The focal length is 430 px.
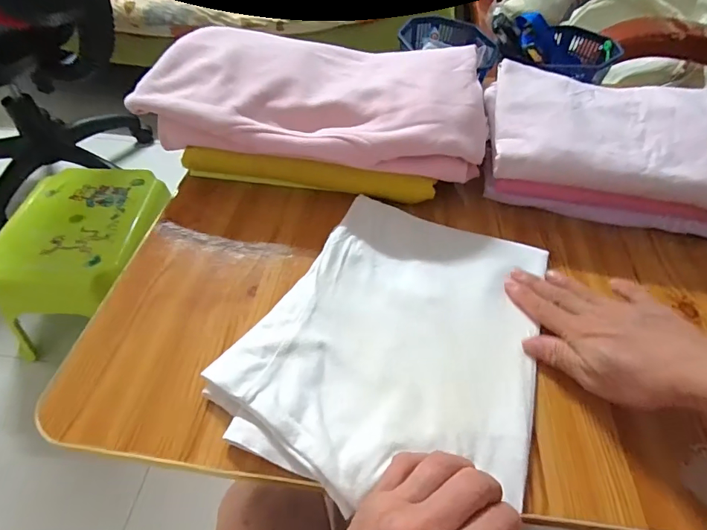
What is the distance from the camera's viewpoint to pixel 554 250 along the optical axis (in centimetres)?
42.3

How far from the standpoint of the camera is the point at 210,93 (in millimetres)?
418

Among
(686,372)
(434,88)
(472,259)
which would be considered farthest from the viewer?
(434,88)

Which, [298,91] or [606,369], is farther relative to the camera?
[298,91]

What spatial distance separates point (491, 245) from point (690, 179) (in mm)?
185

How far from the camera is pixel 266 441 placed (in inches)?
10.79

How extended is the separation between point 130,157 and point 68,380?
1135 mm

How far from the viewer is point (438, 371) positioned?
1.052 ft

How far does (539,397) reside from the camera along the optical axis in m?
0.315

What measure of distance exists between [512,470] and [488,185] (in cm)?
28.7

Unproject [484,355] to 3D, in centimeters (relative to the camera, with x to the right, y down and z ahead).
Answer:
(10.1, 7.0, 33.2)

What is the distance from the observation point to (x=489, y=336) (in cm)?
34.3

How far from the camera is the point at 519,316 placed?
356mm

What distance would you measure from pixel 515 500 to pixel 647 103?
0.426 meters

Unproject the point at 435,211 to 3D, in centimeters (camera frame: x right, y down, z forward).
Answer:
(8.9, -5.8, 46.2)

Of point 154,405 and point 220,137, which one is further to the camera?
point 220,137

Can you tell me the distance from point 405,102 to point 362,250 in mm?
161

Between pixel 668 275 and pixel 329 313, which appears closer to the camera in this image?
pixel 329 313

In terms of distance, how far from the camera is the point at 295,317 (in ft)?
1.115

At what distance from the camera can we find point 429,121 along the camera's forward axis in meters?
0.406

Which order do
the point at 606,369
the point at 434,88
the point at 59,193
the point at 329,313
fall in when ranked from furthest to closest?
the point at 59,193, the point at 434,88, the point at 329,313, the point at 606,369

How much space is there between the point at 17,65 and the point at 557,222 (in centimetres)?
123.7

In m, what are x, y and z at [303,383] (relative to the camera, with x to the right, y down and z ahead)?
(-0.036, 0.084, 0.303)
